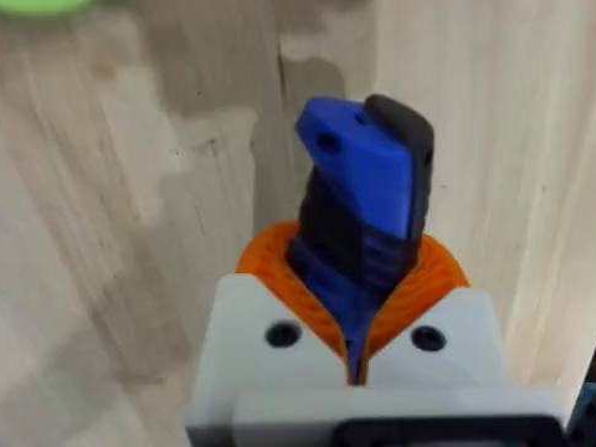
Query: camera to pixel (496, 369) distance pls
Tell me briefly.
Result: Pixel (496, 369) is at a depth of 12.6 centimetres.
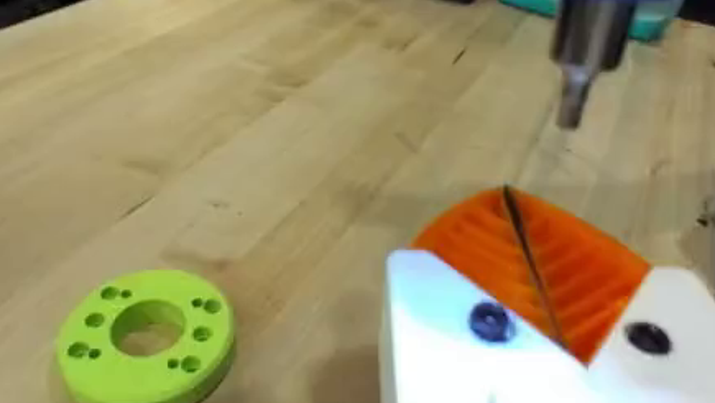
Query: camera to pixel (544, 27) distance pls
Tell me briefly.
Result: Pixel (544, 27) is at a depth of 77.6 centimetres.
